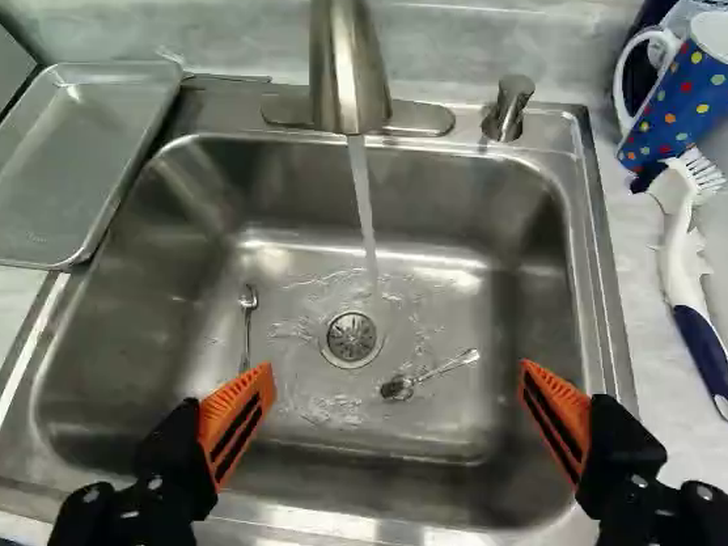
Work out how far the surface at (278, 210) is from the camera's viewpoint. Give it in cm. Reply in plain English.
Depth: 55.2 cm.

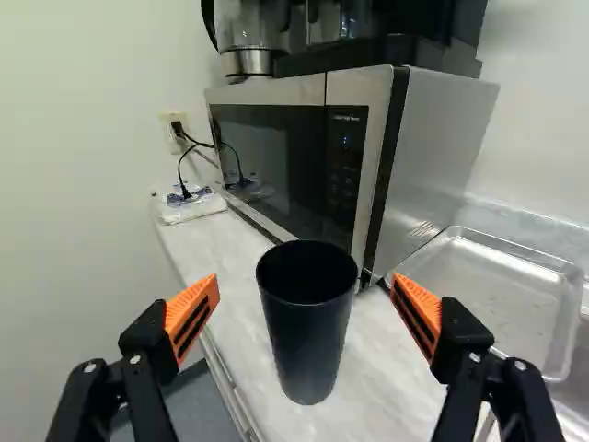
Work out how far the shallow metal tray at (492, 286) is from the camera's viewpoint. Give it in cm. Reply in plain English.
Depth: 39.4 cm.

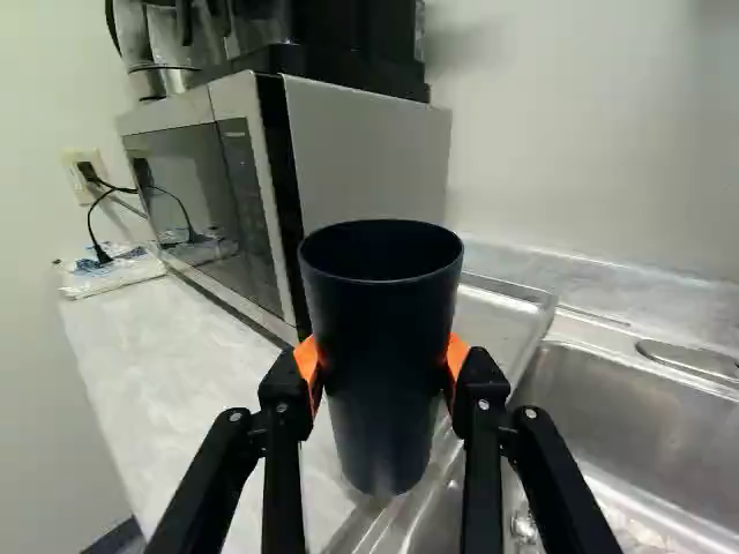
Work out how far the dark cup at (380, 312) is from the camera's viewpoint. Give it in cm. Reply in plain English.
Depth: 10.3 cm.

